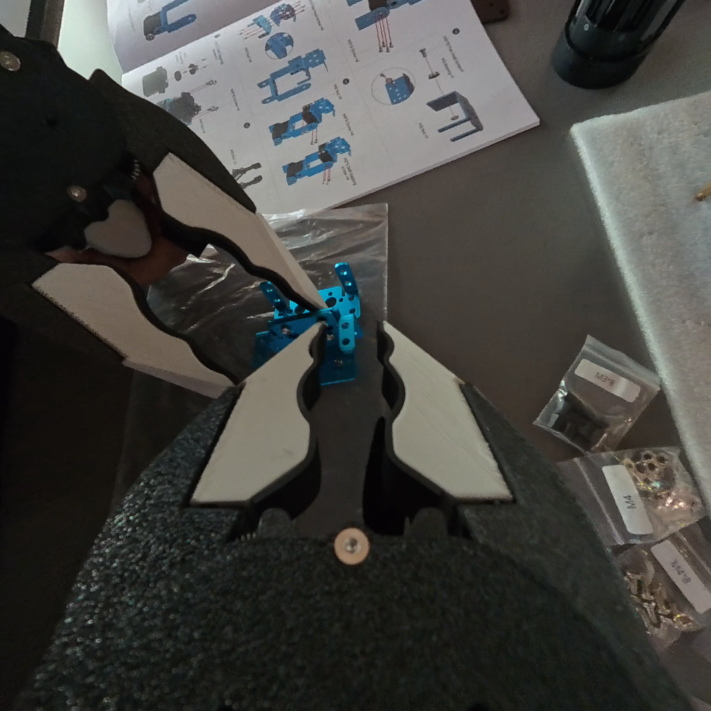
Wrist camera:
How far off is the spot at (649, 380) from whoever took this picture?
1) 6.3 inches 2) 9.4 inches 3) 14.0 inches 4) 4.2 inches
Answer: 1
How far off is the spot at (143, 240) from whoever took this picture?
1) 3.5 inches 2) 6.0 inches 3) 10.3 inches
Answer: 2
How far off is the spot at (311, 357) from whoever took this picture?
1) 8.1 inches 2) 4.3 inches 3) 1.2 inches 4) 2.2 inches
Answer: 2
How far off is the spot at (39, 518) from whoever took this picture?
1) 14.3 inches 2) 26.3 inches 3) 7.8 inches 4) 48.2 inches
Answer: 3
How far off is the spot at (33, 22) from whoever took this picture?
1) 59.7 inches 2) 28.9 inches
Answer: 1
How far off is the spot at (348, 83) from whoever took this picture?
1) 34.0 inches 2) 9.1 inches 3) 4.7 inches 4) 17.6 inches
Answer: 2
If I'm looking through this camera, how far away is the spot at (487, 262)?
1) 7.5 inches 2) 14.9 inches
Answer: 1
